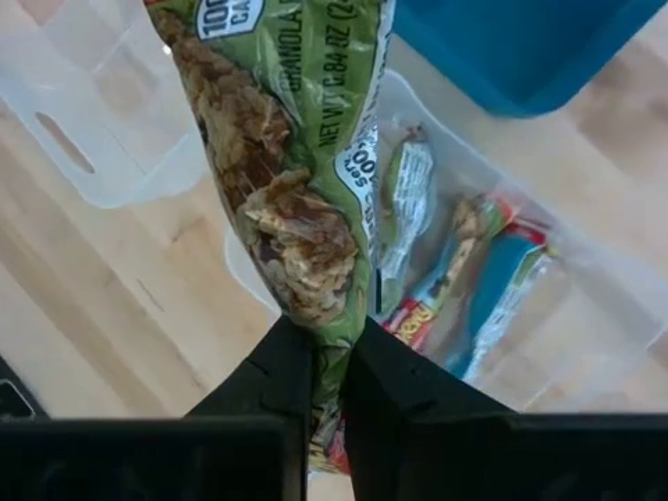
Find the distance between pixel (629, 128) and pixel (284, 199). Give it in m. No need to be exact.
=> 0.29
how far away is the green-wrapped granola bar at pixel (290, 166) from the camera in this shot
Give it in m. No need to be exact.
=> 0.08
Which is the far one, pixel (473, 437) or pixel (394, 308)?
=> pixel (394, 308)
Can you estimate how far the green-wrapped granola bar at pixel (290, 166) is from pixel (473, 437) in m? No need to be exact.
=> 0.05
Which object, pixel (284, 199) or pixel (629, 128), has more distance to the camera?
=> pixel (629, 128)
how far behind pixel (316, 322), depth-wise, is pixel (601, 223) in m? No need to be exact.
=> 0.22
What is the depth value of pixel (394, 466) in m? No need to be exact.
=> 0.07
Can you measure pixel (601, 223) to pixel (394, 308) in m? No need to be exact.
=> 0.14
